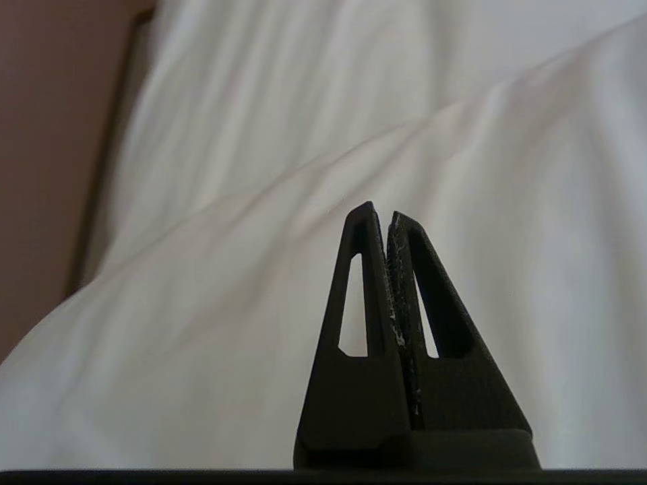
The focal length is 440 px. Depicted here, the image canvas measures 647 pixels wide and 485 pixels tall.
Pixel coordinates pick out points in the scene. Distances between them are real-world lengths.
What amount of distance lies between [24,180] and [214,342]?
4.127 ft

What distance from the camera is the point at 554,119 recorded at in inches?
10.30

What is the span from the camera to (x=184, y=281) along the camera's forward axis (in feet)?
0.930

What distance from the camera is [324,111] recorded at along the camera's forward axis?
49.3 centimetres

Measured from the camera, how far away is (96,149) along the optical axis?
5.034 feet

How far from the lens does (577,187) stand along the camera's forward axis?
249mm

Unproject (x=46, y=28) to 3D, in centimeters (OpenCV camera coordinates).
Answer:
(-87.9, -68.1, 144.5)

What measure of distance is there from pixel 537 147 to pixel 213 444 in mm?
281

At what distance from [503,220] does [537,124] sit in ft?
0.216

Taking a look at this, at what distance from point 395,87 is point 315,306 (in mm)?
299

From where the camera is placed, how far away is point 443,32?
479mm

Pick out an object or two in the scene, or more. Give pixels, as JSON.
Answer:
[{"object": "duvet", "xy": [527, 269]}]

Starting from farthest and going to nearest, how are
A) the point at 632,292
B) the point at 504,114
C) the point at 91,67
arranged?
the point at 91,67 > the point at 504,114 > the point at 632,292

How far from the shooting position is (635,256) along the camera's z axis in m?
0.235

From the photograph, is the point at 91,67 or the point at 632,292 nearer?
the point at 632,292

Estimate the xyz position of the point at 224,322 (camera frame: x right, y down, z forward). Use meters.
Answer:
(-0.061, 0.050, 0.275)

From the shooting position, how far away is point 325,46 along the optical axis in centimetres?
54.2

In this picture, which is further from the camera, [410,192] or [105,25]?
[105,25]
